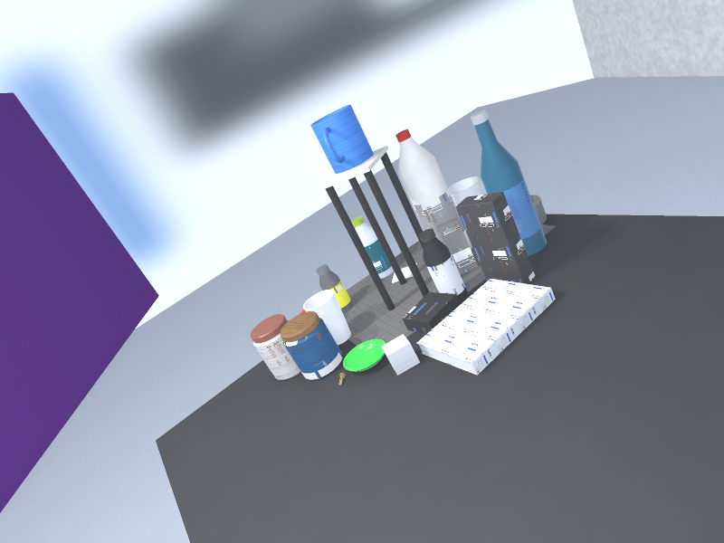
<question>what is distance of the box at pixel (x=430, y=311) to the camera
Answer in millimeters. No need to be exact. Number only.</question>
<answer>940</answer>
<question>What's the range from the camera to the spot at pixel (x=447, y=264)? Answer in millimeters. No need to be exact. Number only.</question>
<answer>958</answer>
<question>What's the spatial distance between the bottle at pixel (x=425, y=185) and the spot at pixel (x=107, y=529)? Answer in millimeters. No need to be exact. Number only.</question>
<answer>2237</answer>
